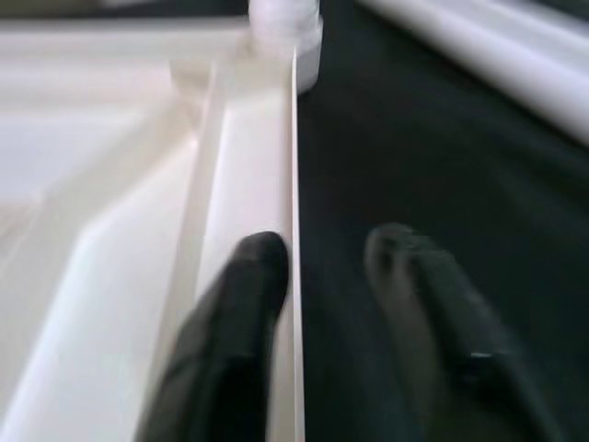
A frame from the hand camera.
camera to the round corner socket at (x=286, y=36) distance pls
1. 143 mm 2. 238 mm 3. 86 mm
2. 238 mm
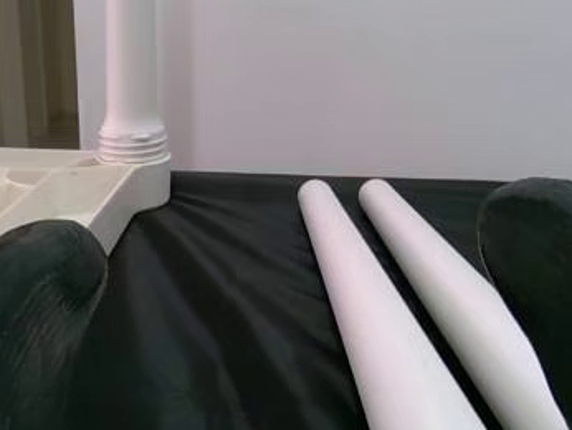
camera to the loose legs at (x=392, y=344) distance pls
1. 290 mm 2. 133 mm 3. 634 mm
1. 290 mm
